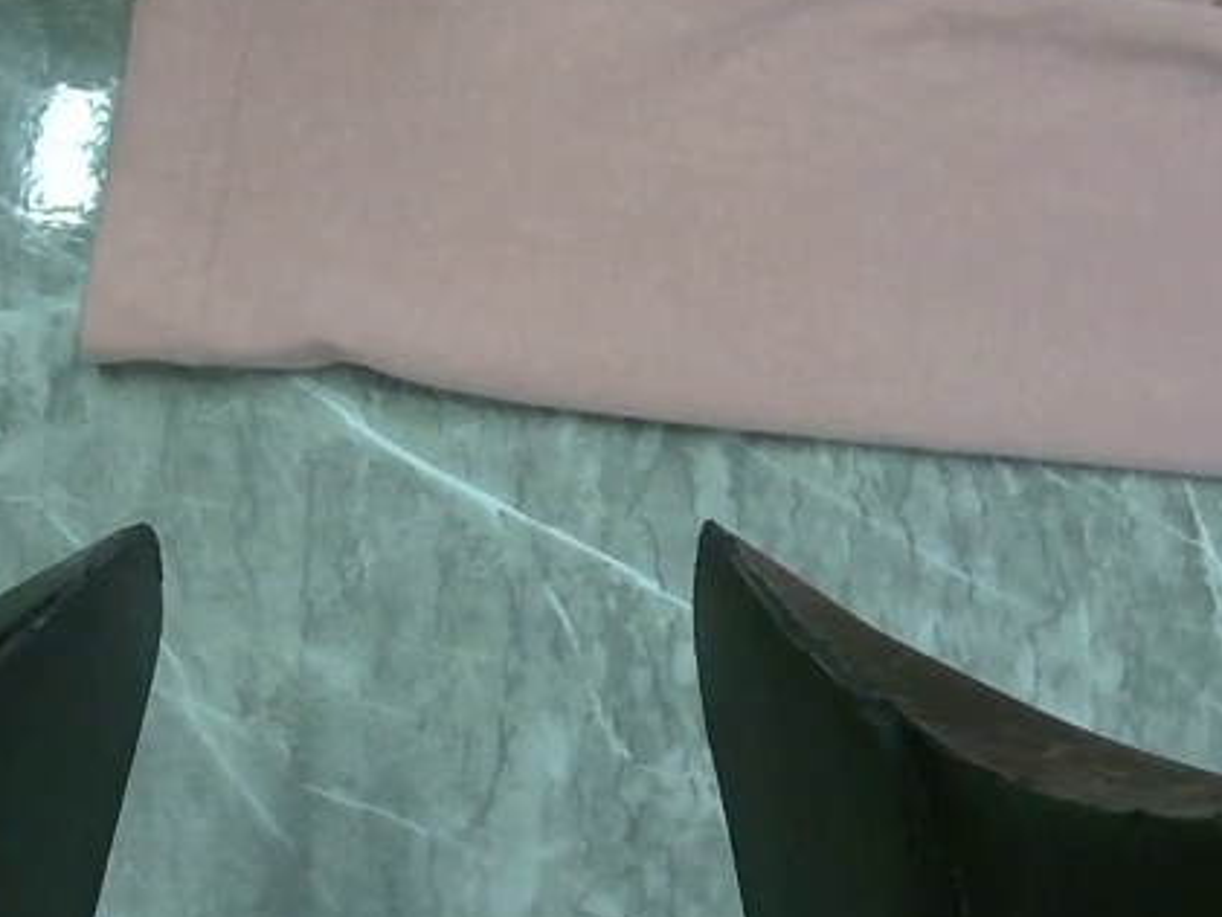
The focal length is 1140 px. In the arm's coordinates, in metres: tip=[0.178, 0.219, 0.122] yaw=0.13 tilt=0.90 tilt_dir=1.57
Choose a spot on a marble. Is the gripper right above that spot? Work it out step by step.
Marble: pixel (422, 880)
Going straight down, the gripper lands at: (366, 506)
Error right in the image ≈ 0.013 m
Error up in the image ≈ -0.087 m
Image right, in the arm's axes = (cos(yaw), sin(yaw)) = (cos(0.13), sin(0.13)) = (0.992, 0.130)
Image up, in the arm's axes = (-sin(yaw), cos(yaw)) = (-0.130, 0.992)
Move = error right * image right + error up * image up = 0.013 * (0.992, 0.130) + (-0.087) * (-0.130, 0.992) = (0.024, -0.085) m
Target = tip + move = (0.178, 0.219) + (0.024, -0.085) = (0.202, 0.134) m
Length of the move = sqrt(0.024^2 + (-0.085)^2) = 0.088 m
Lined up (within 0.02 m)? 0.088 >= 0.02, so no
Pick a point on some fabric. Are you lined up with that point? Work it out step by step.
Fabric: pixel (849, 82)
Going straight down, the gripper lands at: (366, 506)
Error right in the image ≈ 0.118 m
Error up in the image ≈ 0.103 m
Image right, in the arm's axes = (cos(yaw), sin(yaw)) = (cos(0.13), sin(0.13)) = (0.992, 0.130)
Image up, in the arm's axes = (-sin(yaw), cos(yaw)) = (-0.130, 0.992)
Move = error right * image right + error up * image up = 0.118 * (0.992, 0.130) + 0.103 * (-0.130, 0.992) = (0.104, 0.118) m
Target = tip + move = (0.178, 0.219) + (0.104, 0.118) = (0.282, 0.337) m
Length of the move = sqrt(0.104^2 + 0.118^2) = 0.157 m
Lined up (within 0.02 m)? 0.157 >= 0.02, so no
